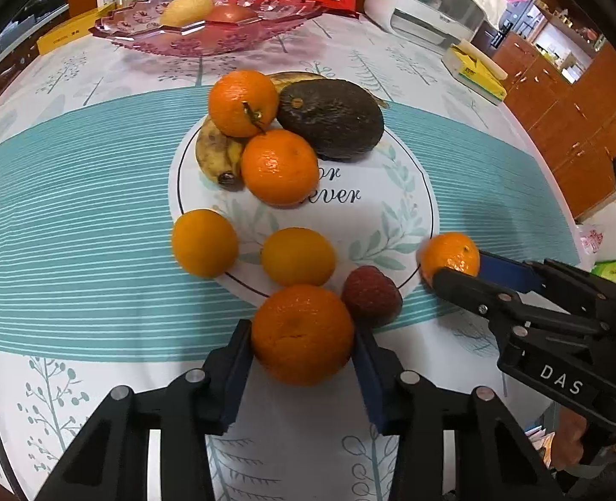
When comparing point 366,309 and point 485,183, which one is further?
point 485,183

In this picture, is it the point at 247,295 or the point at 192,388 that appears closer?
the point at 192,388

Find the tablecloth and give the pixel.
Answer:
(66, 227)

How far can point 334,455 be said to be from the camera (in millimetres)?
108

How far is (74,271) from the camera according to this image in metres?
0.111

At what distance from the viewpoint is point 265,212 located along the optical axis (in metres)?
0.156

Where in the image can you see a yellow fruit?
(184,8)

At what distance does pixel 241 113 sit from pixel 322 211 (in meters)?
0.080

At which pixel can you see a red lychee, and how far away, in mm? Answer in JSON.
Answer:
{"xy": [370, 295], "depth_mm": 118}

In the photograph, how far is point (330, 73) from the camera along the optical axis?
25.0 cm

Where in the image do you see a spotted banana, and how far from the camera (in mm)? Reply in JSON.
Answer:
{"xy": [217, 157], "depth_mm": 131}

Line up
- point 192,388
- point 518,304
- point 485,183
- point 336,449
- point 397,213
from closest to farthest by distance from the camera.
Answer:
point 192,388 → point 518,304 → point 336,449 → point 397,213 → point 485,183

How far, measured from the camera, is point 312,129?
14.2 centimetres

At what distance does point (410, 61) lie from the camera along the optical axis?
0.352 metres

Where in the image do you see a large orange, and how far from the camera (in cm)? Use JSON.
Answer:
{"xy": [302, 335], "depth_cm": 9.6}

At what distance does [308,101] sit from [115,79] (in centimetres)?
24.1

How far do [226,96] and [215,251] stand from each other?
0.254 feet

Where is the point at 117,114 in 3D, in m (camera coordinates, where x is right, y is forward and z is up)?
(-0.166, 0.162, 0.123)

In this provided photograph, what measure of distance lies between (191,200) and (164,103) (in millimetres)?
116

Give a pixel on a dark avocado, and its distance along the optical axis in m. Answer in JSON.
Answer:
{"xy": [331, 118], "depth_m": 0.140}

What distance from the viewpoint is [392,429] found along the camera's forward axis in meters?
0.062

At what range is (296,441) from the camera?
0.108 meters

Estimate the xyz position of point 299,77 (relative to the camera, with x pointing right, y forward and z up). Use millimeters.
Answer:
(-6, 169, 133)
